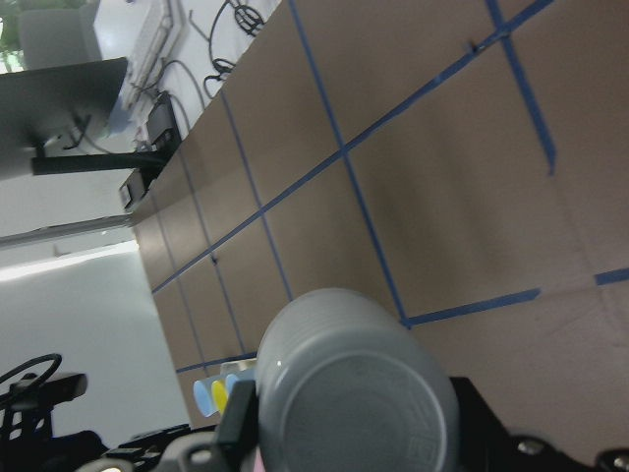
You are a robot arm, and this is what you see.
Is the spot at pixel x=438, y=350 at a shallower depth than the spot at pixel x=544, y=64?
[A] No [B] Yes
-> A
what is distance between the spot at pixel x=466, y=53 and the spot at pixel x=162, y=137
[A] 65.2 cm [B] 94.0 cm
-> B
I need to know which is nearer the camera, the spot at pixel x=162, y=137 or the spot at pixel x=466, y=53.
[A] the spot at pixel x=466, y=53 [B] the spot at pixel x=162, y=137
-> A
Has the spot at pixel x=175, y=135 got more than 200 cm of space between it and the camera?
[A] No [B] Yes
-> A
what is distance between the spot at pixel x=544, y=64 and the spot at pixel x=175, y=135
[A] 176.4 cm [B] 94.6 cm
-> B
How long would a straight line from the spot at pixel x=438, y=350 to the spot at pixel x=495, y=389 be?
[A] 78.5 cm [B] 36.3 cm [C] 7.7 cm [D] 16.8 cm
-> C
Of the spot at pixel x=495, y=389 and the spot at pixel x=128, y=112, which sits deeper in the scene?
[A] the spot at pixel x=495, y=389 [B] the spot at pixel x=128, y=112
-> B
